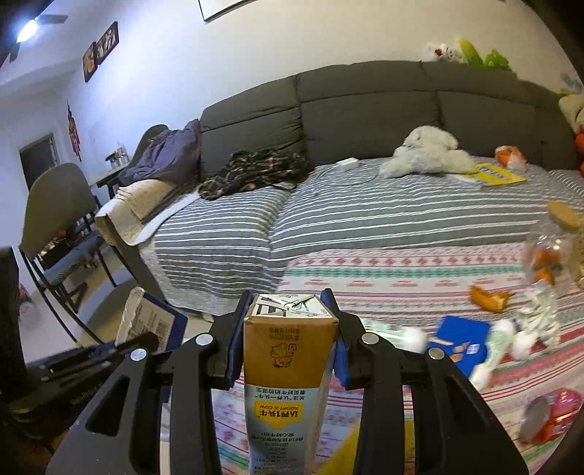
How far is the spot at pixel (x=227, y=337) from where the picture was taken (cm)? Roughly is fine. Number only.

8

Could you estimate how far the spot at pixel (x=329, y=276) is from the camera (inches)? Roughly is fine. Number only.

14

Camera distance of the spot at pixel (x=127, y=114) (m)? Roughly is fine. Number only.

1.29

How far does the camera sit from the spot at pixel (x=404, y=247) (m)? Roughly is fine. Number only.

0.37

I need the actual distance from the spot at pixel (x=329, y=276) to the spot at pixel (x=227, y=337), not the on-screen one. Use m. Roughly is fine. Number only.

0.30

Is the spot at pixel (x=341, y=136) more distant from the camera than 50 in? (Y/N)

N

